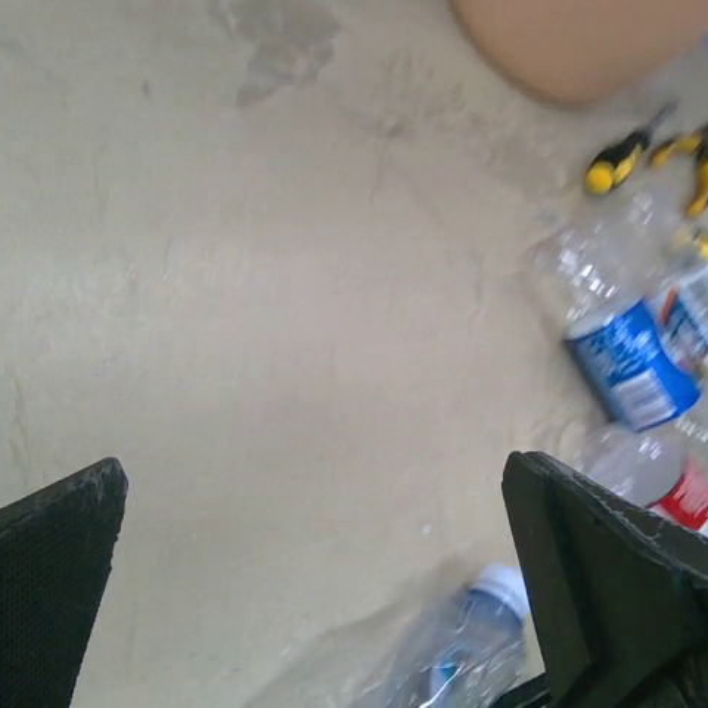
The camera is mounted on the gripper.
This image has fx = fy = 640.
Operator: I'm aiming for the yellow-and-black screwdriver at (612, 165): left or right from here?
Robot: Right.
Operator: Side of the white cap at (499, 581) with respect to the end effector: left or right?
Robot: Right.
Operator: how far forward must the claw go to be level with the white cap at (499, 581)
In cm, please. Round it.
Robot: Around 5 centimetres.
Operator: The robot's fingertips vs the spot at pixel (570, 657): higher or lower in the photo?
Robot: Higher.
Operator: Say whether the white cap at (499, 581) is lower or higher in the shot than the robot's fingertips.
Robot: Lower.
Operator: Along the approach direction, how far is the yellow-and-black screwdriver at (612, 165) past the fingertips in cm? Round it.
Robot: Around 36 centimetres.
